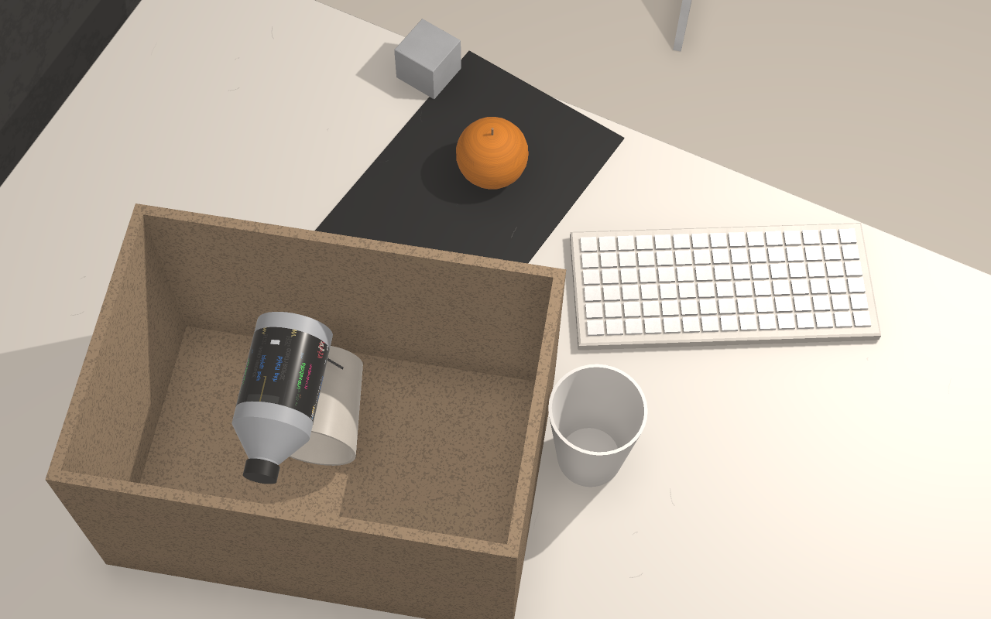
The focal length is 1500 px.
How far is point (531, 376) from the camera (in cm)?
146.6
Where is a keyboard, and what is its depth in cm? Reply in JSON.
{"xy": [722, 286], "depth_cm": 151.0}
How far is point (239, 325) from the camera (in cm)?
147.6
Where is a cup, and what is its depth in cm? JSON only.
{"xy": [595, 422], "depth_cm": 144.2}
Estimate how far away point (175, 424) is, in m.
1.45
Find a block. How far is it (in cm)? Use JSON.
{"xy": [427, 59], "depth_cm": 159.1}
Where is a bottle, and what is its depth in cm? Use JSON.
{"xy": [279, 391], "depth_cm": 130.5}
